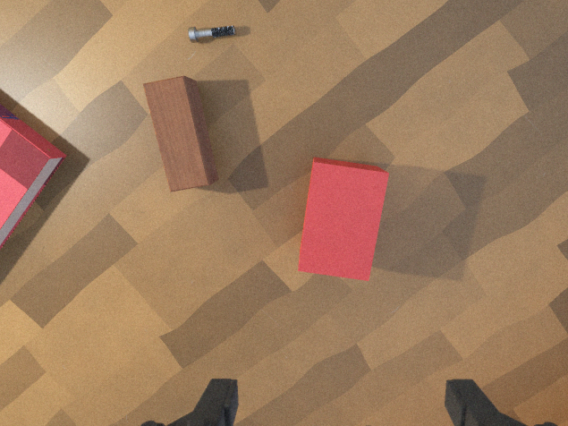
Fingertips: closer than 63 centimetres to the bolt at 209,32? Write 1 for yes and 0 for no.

1

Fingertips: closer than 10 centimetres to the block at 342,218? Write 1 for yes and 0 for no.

0

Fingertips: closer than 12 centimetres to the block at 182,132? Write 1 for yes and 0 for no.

0

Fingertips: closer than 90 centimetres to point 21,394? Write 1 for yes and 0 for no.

1

